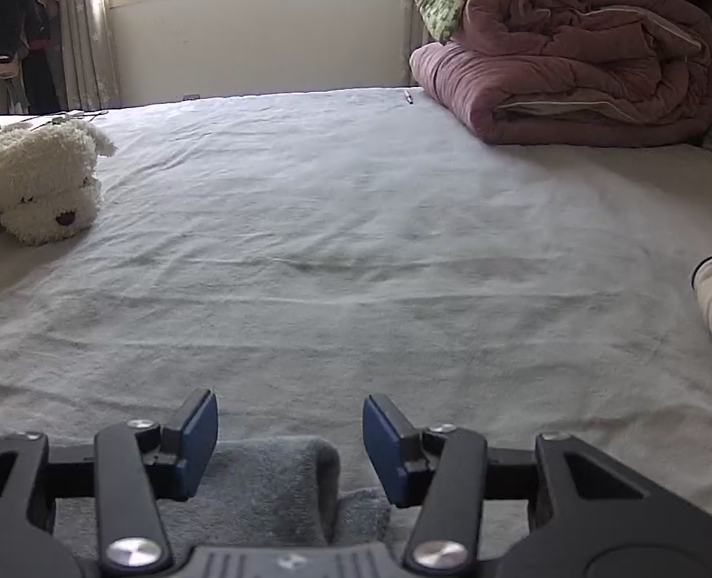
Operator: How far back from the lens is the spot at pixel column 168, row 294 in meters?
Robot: 0.4 m
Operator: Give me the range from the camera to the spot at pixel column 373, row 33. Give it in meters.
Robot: 2.1 m
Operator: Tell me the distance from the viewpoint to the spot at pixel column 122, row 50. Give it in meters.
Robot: 2.1 m
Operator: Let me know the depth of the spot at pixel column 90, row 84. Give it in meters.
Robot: 2.1 m
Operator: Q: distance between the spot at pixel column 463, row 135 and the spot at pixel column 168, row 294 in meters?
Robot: 0.6 m
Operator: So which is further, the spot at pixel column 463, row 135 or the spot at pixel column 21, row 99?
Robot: The spot at pixel column 21, row 99
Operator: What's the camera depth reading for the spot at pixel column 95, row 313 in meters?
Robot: 0.3 m
